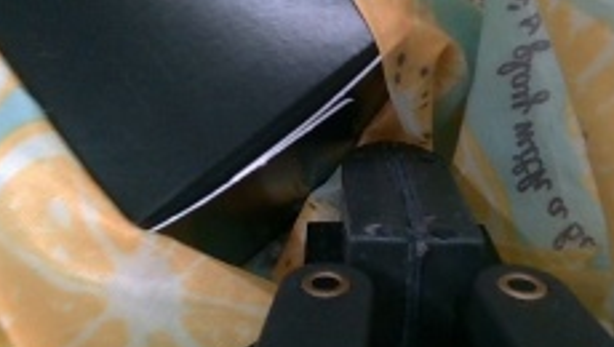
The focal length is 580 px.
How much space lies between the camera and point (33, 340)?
8.7 cm

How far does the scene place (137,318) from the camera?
0.09 meters

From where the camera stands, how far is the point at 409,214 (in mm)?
78

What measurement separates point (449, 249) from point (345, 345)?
2.1 cm

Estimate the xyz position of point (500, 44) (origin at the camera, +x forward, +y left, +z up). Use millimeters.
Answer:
(81, -28, 18)

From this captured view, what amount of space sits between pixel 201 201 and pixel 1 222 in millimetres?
32

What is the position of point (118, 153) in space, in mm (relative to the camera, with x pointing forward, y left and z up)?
(107, 34, 4)

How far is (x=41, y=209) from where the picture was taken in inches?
3.35

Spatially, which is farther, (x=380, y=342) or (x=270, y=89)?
(x=270, y=89)

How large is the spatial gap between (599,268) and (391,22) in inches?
1.82

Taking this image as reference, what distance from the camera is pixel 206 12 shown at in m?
0.11

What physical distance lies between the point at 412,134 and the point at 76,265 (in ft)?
0.18

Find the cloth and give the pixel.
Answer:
(591, 94)

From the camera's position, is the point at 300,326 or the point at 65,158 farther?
the point at 65,158

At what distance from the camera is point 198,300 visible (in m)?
0.09

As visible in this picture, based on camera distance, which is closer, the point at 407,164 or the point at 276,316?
the point at 276,316

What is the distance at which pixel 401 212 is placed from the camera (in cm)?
7.9

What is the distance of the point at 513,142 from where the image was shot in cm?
8.3
